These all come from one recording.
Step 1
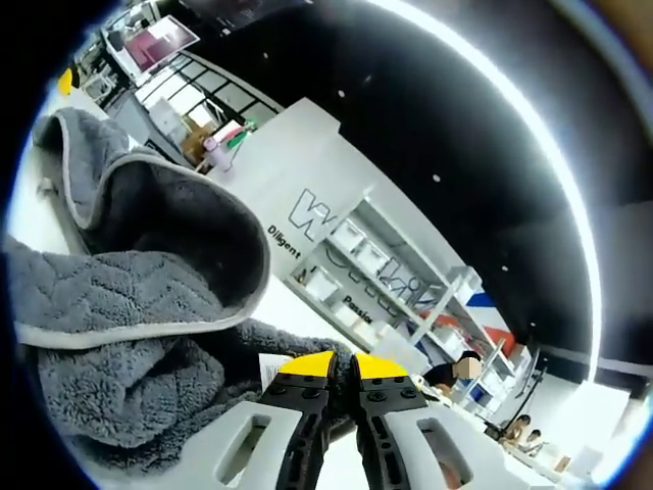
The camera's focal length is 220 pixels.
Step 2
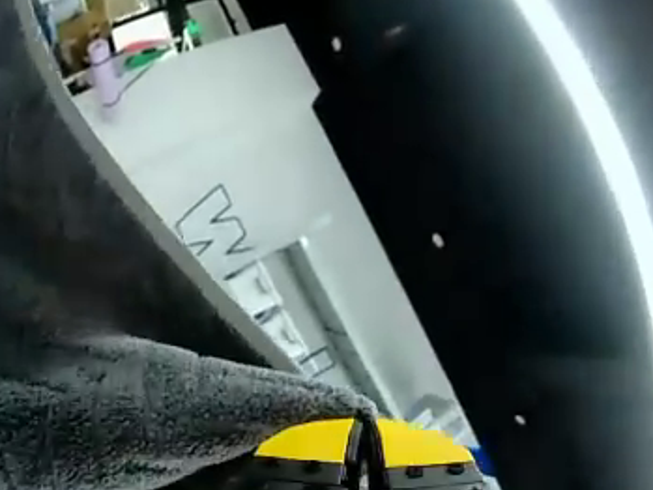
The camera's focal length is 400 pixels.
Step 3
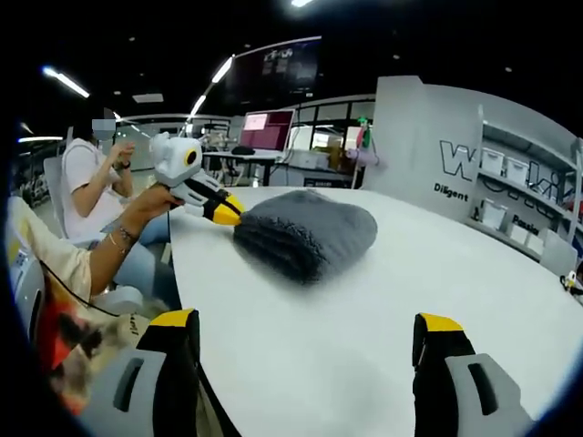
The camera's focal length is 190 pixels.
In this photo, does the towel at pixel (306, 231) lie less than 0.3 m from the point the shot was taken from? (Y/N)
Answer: Y
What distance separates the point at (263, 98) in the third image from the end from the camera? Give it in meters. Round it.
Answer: 3.0
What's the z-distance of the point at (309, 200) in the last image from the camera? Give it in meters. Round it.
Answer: 0.3
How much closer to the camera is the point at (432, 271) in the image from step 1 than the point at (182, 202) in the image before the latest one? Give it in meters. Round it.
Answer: 0.4
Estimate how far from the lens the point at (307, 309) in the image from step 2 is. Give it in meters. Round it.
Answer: 2.9
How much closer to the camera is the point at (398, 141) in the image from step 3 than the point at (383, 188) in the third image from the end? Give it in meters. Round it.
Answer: 0.5
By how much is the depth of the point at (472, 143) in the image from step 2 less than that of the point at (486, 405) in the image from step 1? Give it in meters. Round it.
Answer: 0.5
